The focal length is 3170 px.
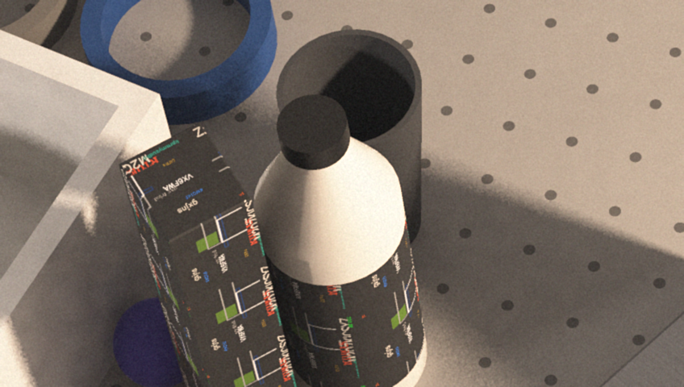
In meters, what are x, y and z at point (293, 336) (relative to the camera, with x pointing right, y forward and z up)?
(-0.022, 1.442, -0.065)

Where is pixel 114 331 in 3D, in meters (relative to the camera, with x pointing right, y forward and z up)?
(-0.107, 1.485, -0.065)

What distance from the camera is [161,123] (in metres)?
1.459

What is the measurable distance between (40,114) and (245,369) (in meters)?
0.180

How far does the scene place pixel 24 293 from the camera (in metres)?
1.394

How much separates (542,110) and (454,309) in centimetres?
12.0

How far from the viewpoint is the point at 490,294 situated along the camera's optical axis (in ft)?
4.947

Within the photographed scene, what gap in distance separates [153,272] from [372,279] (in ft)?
0.314

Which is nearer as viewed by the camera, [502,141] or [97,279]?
[97,279]

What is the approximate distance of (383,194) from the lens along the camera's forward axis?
137.0 centimetres

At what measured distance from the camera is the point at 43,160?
153.2cm

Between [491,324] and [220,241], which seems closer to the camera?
[220,241]

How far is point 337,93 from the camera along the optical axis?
149.1 centimetres

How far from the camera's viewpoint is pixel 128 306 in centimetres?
150.2

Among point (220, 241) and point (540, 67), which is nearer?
point (220, 241)

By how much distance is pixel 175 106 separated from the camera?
5.144 ft

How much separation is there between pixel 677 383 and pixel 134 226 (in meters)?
0.261
